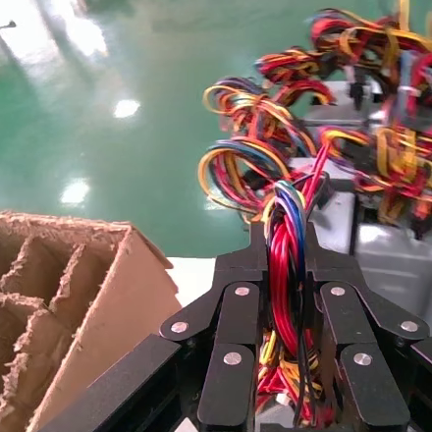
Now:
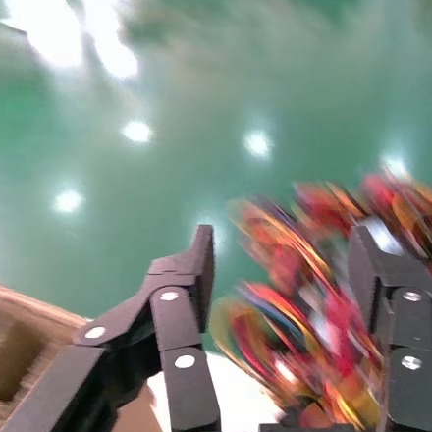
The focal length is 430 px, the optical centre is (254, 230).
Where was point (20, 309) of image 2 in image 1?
[41, 227]
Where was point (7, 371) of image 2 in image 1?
[39, 282]
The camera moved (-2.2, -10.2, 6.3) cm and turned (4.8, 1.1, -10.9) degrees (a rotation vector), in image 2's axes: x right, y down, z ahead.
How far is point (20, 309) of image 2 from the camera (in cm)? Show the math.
Match in image 1: (41, 227)
Lens distortion: small
Without the rotation = (41, 227) rotated by (-4.8, -1.1, 10.9) degrees = (32, 222)
Disparity in y = 222 - 309 = -87 px
Pixels from centre = 222 - 230 = -8 px
Depth = (focal length × move down - pixels from centre × move ahead) / disparity = (430 × (-10.2) - (-8) × 6.3) / (-87) = (-4386 - (-50.4)) / (-87) = -4335.6 / (-87) = 49.8 cm
